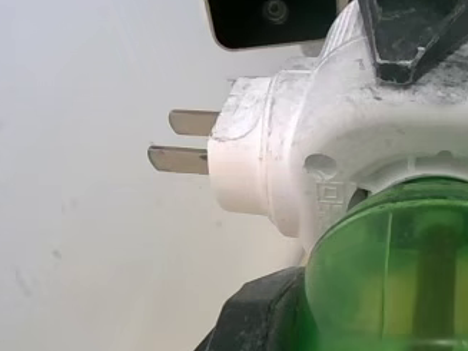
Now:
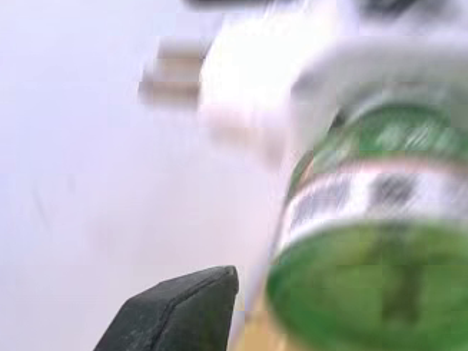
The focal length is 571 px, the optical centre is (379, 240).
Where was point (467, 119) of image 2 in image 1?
moved
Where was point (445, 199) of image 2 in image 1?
moved
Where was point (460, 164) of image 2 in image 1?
moved
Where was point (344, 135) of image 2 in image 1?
moved
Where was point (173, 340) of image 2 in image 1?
on the gripper
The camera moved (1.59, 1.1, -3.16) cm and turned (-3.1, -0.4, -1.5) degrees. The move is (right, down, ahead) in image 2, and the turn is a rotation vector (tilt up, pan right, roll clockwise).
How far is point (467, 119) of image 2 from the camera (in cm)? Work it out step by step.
Same point in image 1: it moved, so can't triangulate
Depth ≈ 10.8 cm
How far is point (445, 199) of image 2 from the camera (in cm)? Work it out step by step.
Same point in image 1: it moved, so can't triangulate
Depth ≈ 9.0 cm
